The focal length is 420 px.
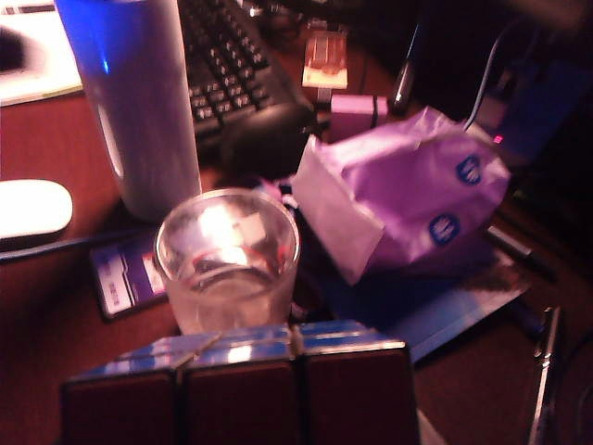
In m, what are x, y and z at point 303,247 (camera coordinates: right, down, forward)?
(0.001, 0.021, 0.333)

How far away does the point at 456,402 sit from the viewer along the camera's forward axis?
27.2 cm

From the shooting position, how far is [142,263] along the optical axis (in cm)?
31.9

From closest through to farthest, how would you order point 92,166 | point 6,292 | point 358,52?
1. point 6,292
2. point 92,166
3. point 358,52

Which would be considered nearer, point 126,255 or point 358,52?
point 126,255

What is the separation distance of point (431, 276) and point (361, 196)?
0.317ft

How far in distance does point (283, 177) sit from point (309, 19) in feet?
1.033

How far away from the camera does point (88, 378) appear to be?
0.223 feet

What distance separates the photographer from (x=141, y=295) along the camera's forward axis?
303 millimetres

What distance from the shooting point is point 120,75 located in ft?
0.822

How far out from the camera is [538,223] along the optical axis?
0.382 metres

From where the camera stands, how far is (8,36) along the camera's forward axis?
51.7cm

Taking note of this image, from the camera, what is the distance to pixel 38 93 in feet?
1.464

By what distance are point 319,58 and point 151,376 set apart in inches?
19.66

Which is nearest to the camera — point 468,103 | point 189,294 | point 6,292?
point 189,294

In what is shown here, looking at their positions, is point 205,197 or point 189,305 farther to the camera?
point 205,197

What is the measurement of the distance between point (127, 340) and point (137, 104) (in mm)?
155

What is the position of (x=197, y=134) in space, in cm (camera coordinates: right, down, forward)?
(-9.7, -8.1, 39.5)

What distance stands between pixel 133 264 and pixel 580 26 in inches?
14.74

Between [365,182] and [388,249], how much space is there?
0.046 meters

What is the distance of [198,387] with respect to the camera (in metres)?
0.068

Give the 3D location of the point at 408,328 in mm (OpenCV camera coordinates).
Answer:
(75, 75, 296)

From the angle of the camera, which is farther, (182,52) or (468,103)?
(468,103)
